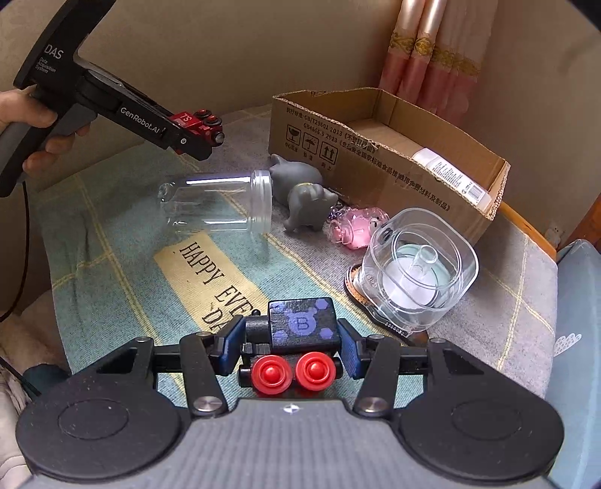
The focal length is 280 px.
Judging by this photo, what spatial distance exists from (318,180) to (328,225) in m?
0.043

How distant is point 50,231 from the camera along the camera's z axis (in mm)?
208

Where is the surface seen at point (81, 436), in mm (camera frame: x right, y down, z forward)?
(-42, 36, 36)

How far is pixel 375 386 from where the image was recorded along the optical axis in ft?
0.211

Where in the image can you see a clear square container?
(417, 271)

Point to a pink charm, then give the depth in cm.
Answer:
(357, 226), 23.2 cm

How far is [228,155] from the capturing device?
317mm

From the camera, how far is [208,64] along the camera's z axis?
13.26 inches

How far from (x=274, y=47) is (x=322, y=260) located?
411mm

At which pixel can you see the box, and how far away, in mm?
(379, 158), 228 mm

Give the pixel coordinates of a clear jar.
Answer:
[222, 205]

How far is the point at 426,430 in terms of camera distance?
0.144 feet

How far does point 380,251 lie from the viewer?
19.2 cm

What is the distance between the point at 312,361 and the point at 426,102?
78.5 cm

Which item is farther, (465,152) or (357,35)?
(357,35)

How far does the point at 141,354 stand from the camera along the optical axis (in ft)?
0.257

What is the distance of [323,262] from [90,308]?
0.633 feet

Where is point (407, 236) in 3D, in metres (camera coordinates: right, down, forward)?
(0.084, -0.016, 0.189)

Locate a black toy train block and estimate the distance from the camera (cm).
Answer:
[301,327], 12.7 cm

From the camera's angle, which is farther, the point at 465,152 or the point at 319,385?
the point at 465,152

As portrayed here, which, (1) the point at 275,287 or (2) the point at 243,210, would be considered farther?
(2) the point at 243,210

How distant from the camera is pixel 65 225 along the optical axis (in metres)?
0.216
